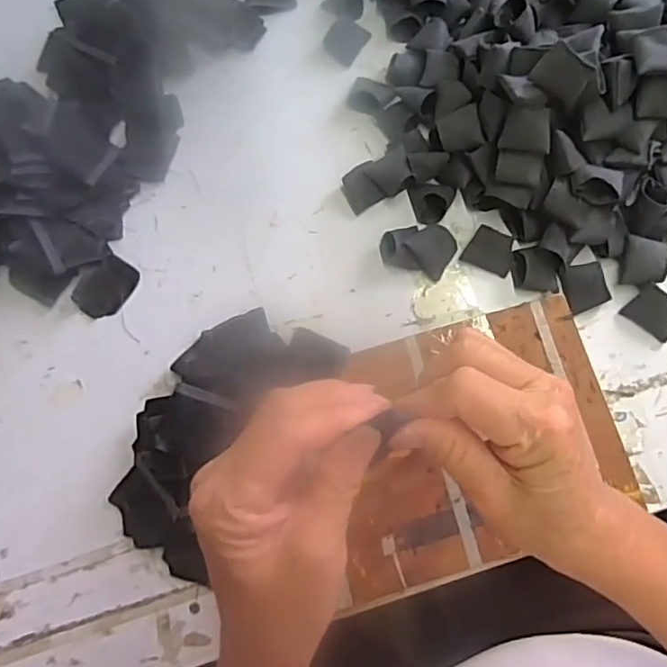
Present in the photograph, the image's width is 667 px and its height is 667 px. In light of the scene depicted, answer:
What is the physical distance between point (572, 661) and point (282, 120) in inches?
19.88

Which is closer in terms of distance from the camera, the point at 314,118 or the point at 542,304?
the point at 542,304

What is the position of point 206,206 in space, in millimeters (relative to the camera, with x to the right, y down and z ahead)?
(-116, -122, 554)

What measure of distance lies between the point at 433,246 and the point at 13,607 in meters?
0.422

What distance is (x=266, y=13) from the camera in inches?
23.04

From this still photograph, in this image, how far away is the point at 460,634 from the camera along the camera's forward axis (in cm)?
60.1

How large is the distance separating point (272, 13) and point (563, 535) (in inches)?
22.35

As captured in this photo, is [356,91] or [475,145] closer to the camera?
[475,145]

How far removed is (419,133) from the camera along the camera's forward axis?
51.5 cm

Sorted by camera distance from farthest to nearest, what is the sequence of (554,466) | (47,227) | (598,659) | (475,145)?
(47,227)
(475,145)
(598,659)
(554,466)

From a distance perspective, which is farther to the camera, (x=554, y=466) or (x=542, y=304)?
(x=542, y=304)

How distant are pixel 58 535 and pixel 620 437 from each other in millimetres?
445

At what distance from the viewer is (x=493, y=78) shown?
44.4 centimetres

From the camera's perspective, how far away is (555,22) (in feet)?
1.556

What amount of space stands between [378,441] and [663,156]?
1.266 feet

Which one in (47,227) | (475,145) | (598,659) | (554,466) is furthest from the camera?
(47,227)

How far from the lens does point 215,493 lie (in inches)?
9.09

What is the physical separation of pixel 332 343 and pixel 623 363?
242 millimetres

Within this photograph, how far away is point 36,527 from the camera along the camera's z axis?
1.660 ft

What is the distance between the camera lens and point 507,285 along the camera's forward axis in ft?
1.590

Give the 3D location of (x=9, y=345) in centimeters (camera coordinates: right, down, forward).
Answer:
(-27.3, 0.6, 54.2)

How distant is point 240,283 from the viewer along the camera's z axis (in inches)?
20.64

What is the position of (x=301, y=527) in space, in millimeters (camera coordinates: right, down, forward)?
(-11, 73, 236)
